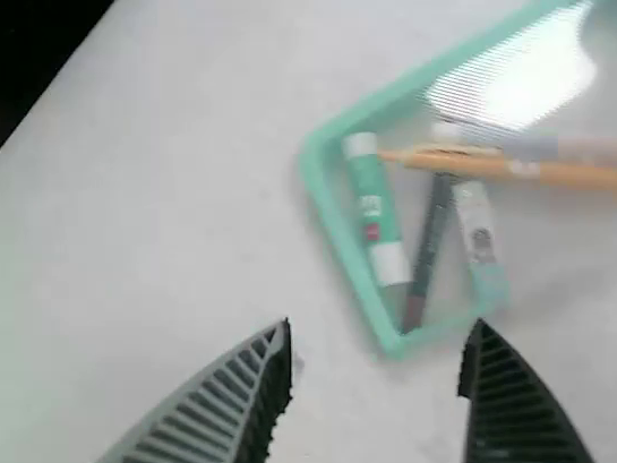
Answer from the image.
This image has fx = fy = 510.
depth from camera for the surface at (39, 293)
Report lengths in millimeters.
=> About 366 mm.
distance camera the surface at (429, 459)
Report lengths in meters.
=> About 0.275 m.
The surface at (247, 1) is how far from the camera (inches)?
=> I'd estimate 13.5 in.
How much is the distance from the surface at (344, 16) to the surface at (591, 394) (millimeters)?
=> ~258 mm
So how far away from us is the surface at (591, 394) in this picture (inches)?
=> I'd say 10.0 in.
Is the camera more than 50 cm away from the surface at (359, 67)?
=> No
